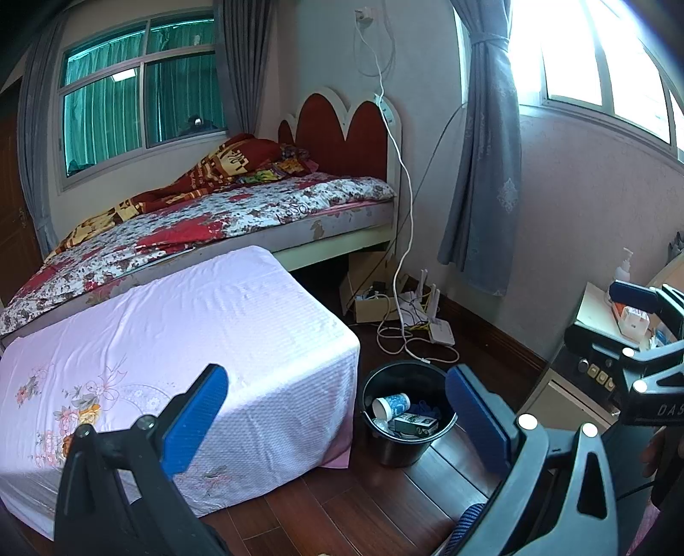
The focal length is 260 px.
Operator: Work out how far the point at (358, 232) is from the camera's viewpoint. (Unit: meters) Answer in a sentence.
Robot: In camera coordinates, the point at (358, 232) has a depth of 1.147 metres.
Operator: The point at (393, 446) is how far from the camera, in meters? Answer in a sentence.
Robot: From the lens, the point at (393, 446) is about 0.512 metres away.
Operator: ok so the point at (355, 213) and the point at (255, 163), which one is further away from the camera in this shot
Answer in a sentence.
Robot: Comparing how far the point at (355, 213) and the point at (255, 163) are from the camera, the farther is the point at (255, 163).
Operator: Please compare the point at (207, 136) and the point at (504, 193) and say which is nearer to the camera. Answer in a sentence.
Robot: In the comparison between the point at (207, 136) and the point at (504, 193), the closer to the camera is the point at (504, 193).
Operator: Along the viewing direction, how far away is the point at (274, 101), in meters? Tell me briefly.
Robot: The point at (274, 101) is at a depth of 1.859 metres.
